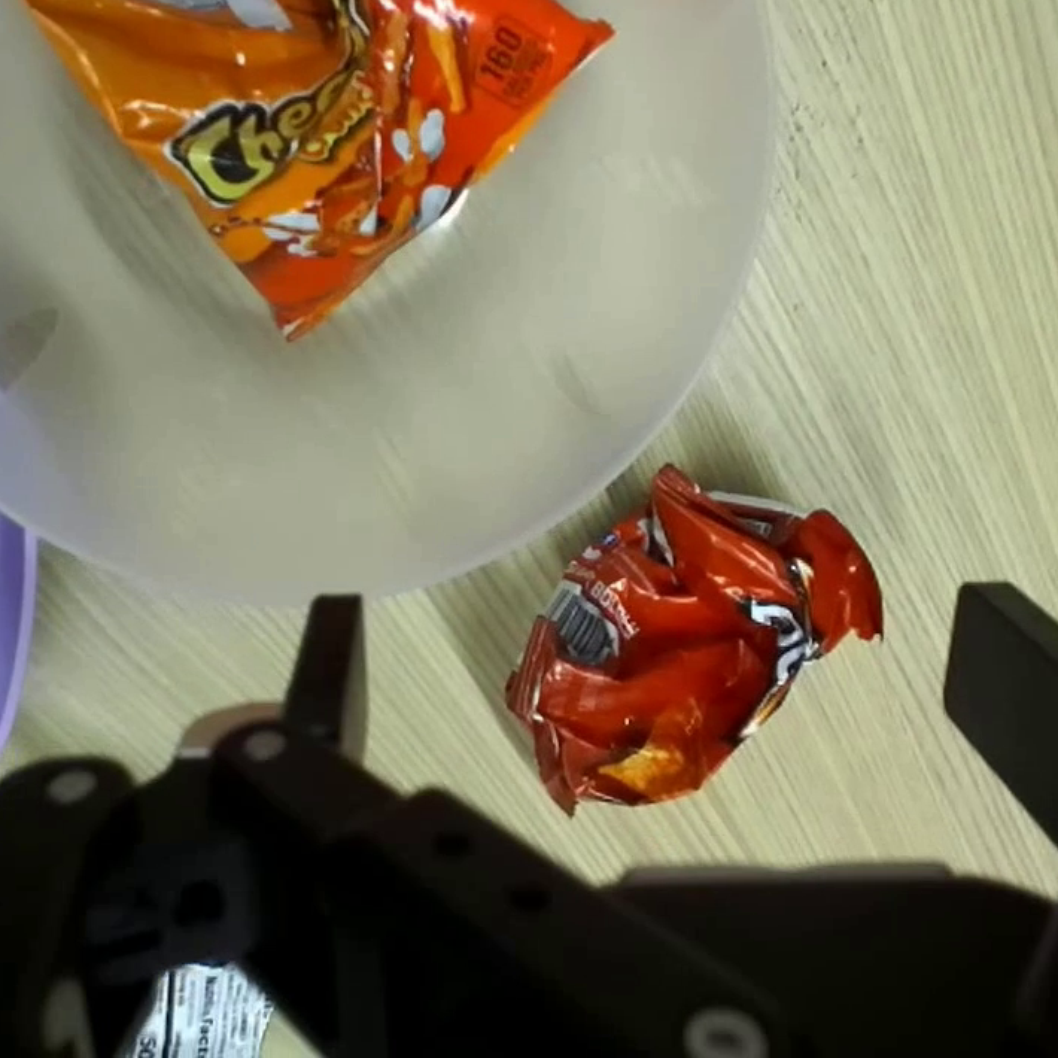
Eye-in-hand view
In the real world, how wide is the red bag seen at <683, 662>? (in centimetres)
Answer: 7.6 cm wide.
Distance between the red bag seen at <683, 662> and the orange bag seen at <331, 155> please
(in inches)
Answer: Approximately 7.2 in.
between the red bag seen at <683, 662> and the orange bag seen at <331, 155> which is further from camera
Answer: The red bag is farther.
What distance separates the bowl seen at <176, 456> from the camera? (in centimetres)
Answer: 28.6 cm or so.
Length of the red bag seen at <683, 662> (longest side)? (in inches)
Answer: I'd put the red bag seen at <683, 662> at 4.6 in.
